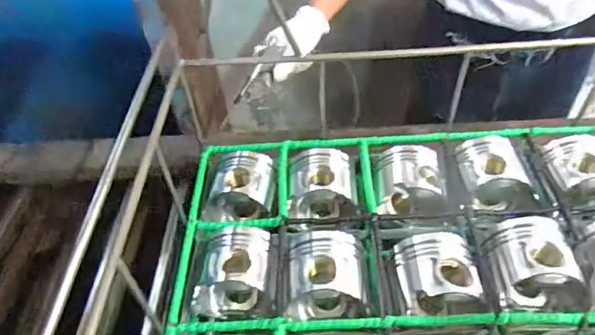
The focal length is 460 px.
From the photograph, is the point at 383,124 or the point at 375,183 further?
the point at 383,124

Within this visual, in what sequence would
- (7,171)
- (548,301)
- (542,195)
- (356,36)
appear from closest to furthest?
(548,301) < (542,195) < (7,171) < (356,36)

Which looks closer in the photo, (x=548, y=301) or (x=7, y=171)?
(x=548, y=301)

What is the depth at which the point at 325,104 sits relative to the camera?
120.2 centimetres

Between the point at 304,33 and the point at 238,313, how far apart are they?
48.5 cm

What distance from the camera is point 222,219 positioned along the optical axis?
742 millimetres

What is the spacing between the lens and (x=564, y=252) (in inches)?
22.79

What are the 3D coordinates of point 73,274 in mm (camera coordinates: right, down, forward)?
(-175, 84, 358)

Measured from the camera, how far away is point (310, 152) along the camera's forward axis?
739mm

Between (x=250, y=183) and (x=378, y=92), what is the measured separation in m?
0.519

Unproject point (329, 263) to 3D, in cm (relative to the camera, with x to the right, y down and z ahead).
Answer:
(4.0, 12.1, 58.2)

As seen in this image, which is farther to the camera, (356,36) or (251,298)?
(356,36)

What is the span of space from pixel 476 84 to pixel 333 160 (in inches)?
15.87

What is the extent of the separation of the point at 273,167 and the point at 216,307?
230 millimetres

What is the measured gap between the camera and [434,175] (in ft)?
2.233

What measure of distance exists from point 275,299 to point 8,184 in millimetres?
525

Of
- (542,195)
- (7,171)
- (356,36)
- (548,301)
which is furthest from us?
(356,36)

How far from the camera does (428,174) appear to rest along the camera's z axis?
2.211ft

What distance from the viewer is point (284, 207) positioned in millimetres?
669

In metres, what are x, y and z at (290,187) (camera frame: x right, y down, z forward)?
(-0.011, 0.029, 0.692)

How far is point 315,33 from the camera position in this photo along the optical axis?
818 mm

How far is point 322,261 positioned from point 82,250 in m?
0.291

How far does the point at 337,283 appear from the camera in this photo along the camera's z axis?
0.570m
